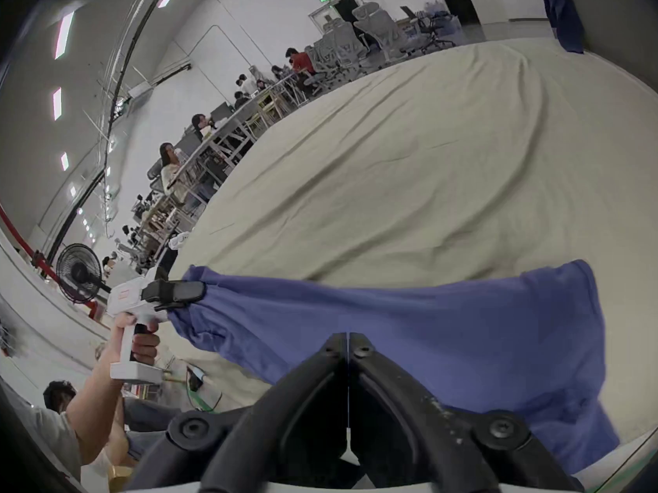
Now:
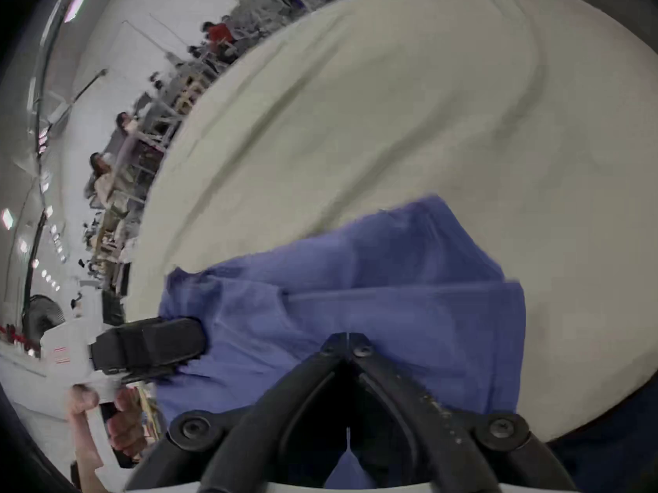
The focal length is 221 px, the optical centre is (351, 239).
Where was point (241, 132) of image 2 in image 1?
[288, 187]
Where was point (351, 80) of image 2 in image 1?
[366, 170]
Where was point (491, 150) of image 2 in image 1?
[422, 255]
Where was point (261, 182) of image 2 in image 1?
[288, 236]
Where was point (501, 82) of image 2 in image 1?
[467, 191]
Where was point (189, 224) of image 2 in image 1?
[235, 244]
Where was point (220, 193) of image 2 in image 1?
[262, 231]
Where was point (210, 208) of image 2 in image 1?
[253, 240]
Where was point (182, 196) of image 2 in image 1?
[236, 219]
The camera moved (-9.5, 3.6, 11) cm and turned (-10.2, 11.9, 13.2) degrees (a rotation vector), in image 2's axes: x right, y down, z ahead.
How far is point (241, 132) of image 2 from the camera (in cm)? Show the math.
Same point in image 1: (288, 187)
Lens distortion: too large to triangulate
Estimated depth ≈ 37.8 cm
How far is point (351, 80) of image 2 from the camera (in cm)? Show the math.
Same point in image 1: (366, 170)
Lens distortion: too large to triangulate
Estimated depth ≈ 27.9 cm
